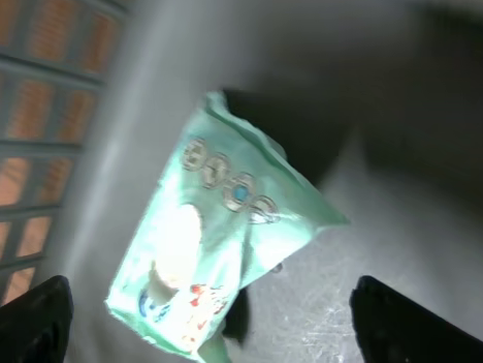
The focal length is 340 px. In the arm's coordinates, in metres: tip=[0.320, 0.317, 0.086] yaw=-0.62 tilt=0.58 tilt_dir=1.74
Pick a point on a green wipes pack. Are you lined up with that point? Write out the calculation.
Green wipes pack: pixel (237, 212)
Where the gripper would land: (234, 271)
Offset right in the picture ~ 0.000 m
Offset up in the picture ~ 0.020 m
Picture right, in the arm's axes = (cos(yaw), sin(yaw)) = (cos(-0.62), sin(-0.62)) = (0.814, -0.581)
Picture up, in the arm's axes = (-sin(yaw), cos(yaw)) = (0.581, 0.814)
Move = offset right * picture right + offset up * picture up = 0.000 * (0.814, -0.581) + 0.020 * (0.581, 0.814) = (0.012, 0.016) m
Target = tip + move = (0.320, 0.317) + (0.012, 0.016) = (0.332, 0.333) m
Length of the move = sqrt(0.012**2 + 0.016**2) = 0.02000 m
Lined up (within 0.02 m)? 0.02000 >= 0.02, so no
